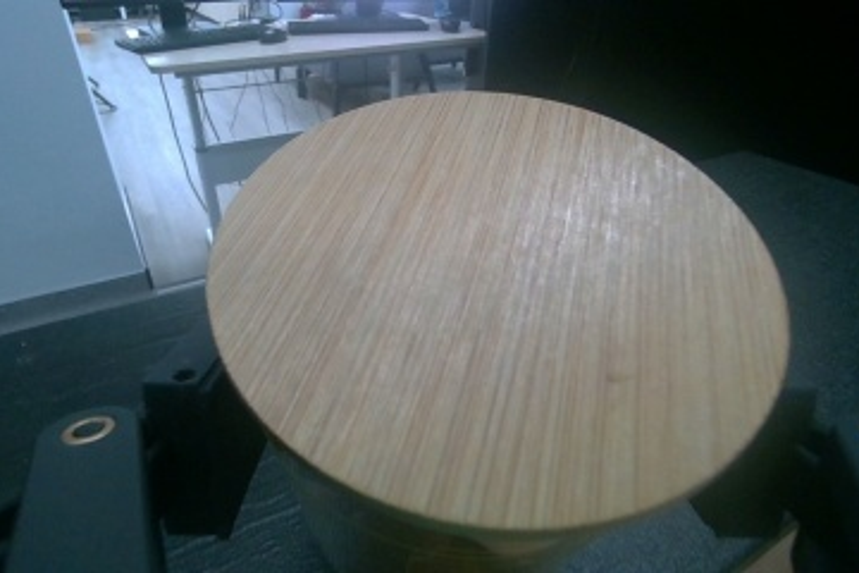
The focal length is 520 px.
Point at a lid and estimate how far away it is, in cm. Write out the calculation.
Pixel: (497, 311)
Edge pixels: (213, 255), (784, 369)
Size in pixels = √((784 - 213)² + (369 - 255)²) = 582 px
Actual size ≈ 7.9 cm
Distance = focal length × actual size / size in pixels = 520 × 7.9 / 582 = 7.1 cm
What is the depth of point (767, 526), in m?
0.082
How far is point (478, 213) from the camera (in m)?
0.084
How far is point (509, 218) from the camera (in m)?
0.083
